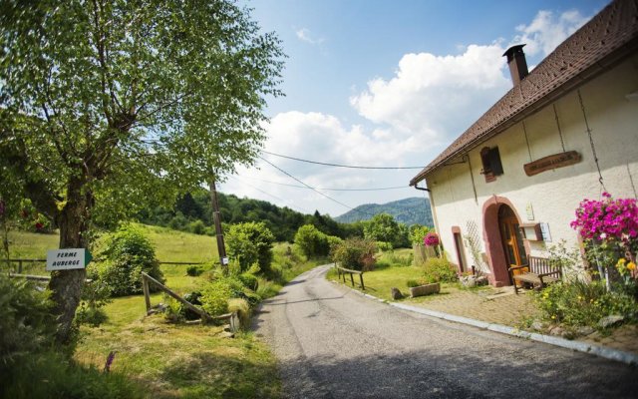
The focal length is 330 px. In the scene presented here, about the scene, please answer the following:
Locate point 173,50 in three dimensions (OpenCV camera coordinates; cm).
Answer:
(-276, -284, 629)

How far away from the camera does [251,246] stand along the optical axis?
70.2 feet

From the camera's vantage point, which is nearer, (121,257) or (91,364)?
(91,364)

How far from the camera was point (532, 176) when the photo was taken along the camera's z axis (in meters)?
8.93

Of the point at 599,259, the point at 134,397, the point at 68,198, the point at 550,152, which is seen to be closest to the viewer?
the point at 134,397

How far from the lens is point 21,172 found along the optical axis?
189 inches

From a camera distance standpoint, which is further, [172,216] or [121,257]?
[172,216]

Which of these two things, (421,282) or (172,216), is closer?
(421,282)

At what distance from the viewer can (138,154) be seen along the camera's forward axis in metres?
6.34

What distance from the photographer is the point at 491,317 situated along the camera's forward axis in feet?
24.8

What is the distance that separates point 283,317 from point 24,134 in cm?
940

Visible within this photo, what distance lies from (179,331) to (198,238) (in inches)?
1511

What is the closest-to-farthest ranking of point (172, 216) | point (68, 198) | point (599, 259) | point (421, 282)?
point (68, 198) < point (599, 259) < point (421, 282) < point (172, 216)

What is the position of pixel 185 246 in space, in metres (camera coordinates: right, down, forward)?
(-14.83, 5.28, 36.78)

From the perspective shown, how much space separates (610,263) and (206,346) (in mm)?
8135

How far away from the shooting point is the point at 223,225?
28.2m

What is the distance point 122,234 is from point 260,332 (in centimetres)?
1044

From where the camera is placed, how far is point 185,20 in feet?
20.8

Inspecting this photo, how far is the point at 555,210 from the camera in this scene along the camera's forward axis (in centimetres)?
823

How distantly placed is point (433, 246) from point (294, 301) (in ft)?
31.6

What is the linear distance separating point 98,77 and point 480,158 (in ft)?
35.8

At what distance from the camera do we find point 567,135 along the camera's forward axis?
293 inches

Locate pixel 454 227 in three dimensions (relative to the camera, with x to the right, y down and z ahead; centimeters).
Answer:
(580, 122, 1418)
